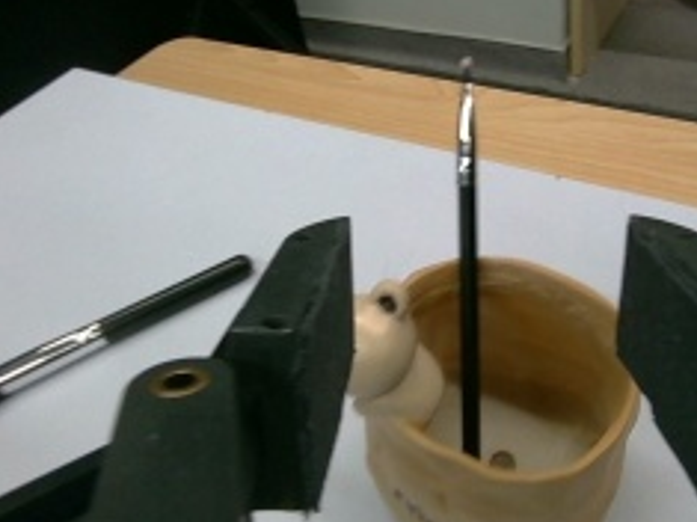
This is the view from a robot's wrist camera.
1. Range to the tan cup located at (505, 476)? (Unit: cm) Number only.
14.9
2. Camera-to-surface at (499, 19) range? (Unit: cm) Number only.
141.8
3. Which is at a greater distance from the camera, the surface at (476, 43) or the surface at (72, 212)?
surface at (476, 43)
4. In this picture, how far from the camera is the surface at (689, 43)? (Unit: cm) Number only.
143.0
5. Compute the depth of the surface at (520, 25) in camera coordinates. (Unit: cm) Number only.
140.0
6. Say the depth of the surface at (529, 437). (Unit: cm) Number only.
22.8
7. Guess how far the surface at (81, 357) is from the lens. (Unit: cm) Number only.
31.2
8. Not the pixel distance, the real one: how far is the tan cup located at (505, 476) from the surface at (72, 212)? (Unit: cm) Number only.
32.8
